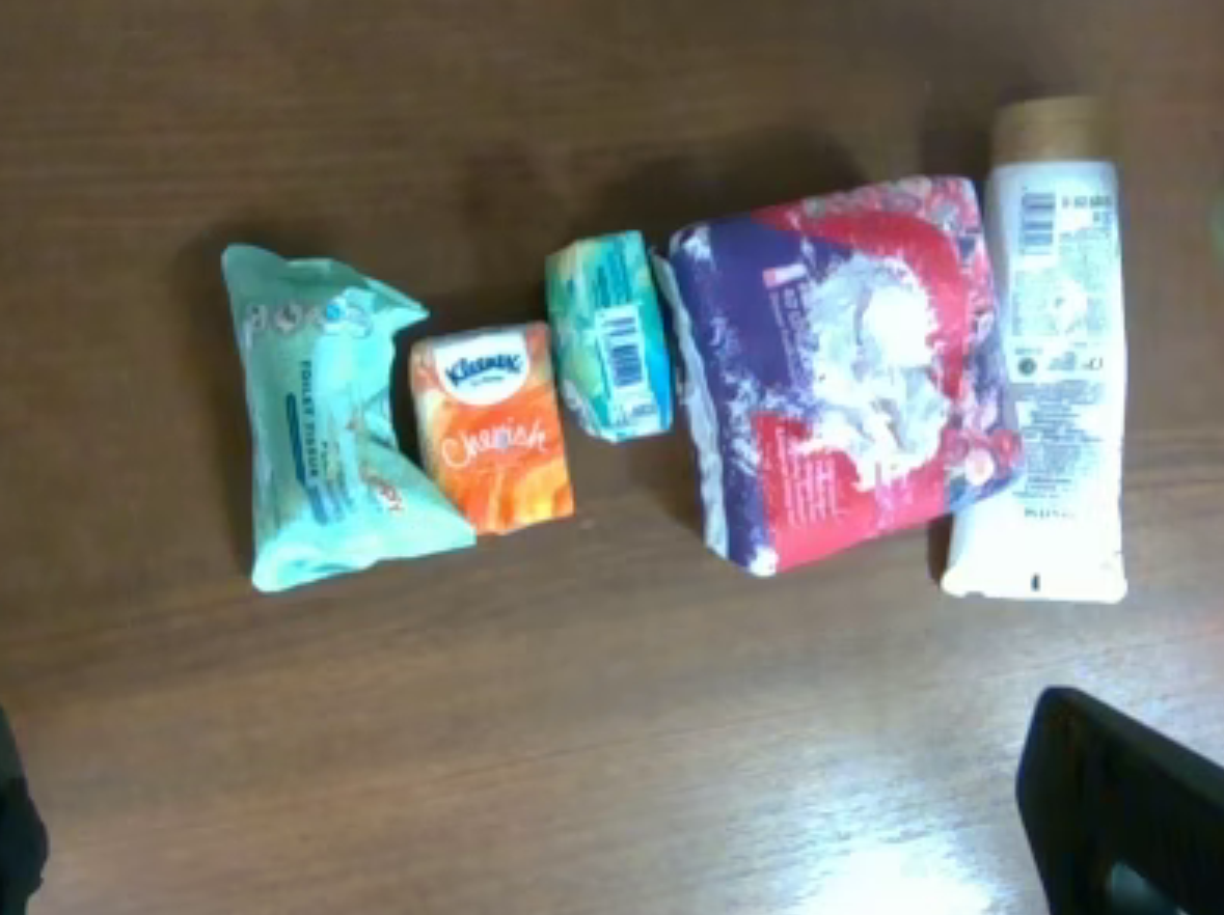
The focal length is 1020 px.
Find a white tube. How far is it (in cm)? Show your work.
Position in the image: (1035, 549)
Edges: (1033, 595), (1058, 101)
Size in pixels = sqrt((1058 - 1033)^2 + (595 - 101)^2) = 495 px
Real size ≈ 20.9 cm
Depth = focal length * real size / size in pixels = 1020 * 20.9 / 495 = 43.1 cm
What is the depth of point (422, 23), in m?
0.40
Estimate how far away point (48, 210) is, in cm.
37.1
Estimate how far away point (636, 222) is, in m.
0.42
